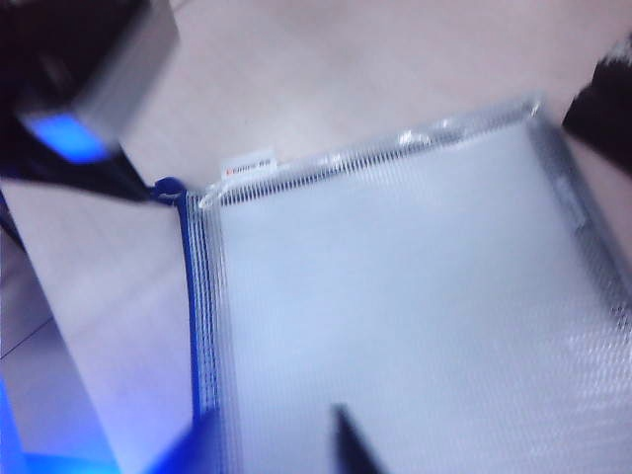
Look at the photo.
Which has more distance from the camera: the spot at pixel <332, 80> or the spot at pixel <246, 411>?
The spot at pixel <332, 80>.
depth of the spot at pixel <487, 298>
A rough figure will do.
24 centimeters.
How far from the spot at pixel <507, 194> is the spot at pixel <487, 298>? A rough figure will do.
6 centimeters.
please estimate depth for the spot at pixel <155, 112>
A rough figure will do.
36 centimeters.
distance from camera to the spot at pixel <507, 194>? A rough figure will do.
26 centimeters.
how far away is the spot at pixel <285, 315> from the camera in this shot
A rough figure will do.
26 centimeters.
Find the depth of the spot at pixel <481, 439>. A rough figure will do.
21 centimeters.
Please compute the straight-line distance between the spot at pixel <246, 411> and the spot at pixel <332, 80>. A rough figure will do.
23 centimeters.
